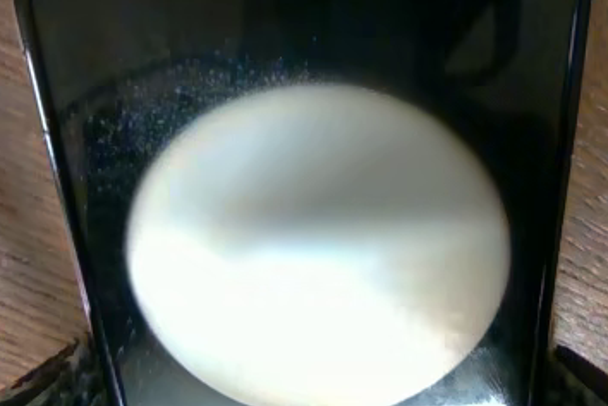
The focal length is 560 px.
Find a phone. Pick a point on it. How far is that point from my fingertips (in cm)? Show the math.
Where the fingertips would meet: pixel (330, 374), depth ~ 9.5 cm
Phone: pixel (416, 6), depth ~ 6.7 cm
Forward = object depth - fingertip depth = 6.7 - 9.5 = -2.8 cm
Right of the fingertips ~ 1.1 cm
Down from the fingertips ~ -5.4 cm
Total distance = sqrt(forward**2 + right**2 + down**2) = sqrt((-2.8)**2 + 1.1**2 + (-5.4)**2) = 6.2 cm
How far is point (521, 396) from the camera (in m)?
0.088
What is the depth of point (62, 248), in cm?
9.2
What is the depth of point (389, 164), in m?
0.072
